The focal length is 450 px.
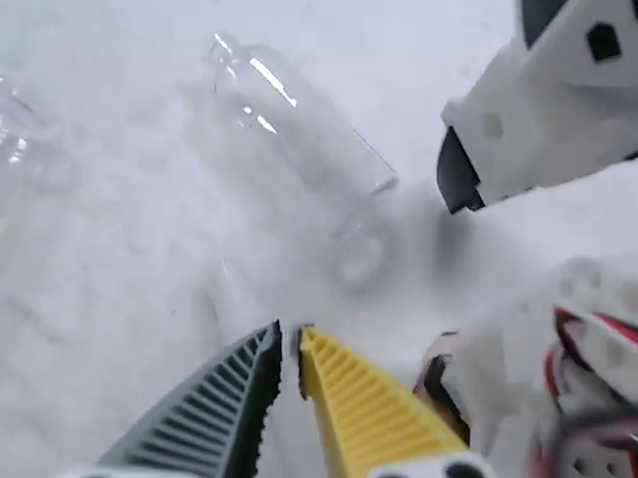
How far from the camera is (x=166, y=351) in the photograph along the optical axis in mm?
188

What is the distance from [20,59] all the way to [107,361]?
0.555ft

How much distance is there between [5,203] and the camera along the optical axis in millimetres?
203

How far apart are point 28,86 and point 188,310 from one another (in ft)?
0.480

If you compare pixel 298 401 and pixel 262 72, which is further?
pixel 262 72

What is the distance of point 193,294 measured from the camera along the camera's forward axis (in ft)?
0.649

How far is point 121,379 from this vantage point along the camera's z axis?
0.597ft

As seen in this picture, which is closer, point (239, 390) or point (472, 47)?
point (239, 390)

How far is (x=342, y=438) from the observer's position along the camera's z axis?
0.089 meters

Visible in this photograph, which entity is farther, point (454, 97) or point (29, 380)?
point (454, 97)

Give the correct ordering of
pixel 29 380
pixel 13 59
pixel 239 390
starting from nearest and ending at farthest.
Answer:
pixel 239 390 < pixel 29 380 < pixel 13 59

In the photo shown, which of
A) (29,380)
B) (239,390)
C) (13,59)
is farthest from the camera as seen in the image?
(13,59)

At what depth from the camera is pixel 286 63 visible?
24.9 centimetres

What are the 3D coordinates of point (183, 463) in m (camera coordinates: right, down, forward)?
(-0.024, 0.039, 0.078)

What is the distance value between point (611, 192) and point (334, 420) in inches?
8.82

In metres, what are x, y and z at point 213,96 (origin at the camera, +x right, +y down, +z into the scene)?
(-0.056, -0.076, 0.236)

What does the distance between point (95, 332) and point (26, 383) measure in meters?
0.031

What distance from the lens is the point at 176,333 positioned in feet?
0.627

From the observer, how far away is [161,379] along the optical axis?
0.604ft

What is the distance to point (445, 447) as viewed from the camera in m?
0.082

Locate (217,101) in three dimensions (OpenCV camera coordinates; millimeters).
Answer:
(-53, -73, 235)

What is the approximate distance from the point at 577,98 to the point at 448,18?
0.187m

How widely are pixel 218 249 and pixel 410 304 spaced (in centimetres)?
9.2
